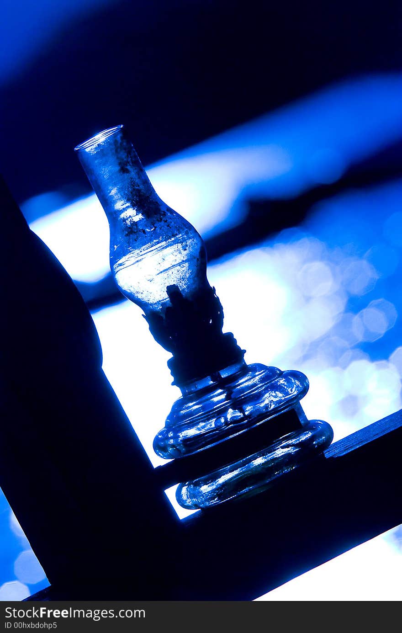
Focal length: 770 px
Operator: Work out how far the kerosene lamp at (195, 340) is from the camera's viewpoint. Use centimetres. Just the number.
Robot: 41.1
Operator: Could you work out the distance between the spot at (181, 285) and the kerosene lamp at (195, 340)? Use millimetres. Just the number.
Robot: 31
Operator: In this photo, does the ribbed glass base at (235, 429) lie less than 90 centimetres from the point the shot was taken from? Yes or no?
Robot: yes
